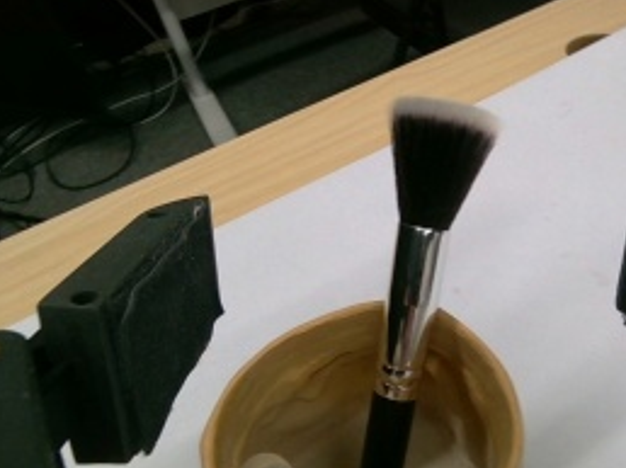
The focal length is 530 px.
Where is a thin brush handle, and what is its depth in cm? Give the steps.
Location: (391, 413)
Opposite edges: (362, 452), (405, 460)
Span in the image = √((405 - 362)² + (460 - 452)²) = 44 px
Physical span ≈ 1.1 cm
Distance = focal length · physical span / span in the image = 530 · 1.1 / 44 = 13.2 cm
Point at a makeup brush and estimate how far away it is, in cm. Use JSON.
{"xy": [445, 132], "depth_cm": 12.2}
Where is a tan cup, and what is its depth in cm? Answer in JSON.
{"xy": [292, 411], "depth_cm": 16.0}
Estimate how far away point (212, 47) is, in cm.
174.0
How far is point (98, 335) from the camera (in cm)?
6.7
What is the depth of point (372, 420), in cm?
13.8
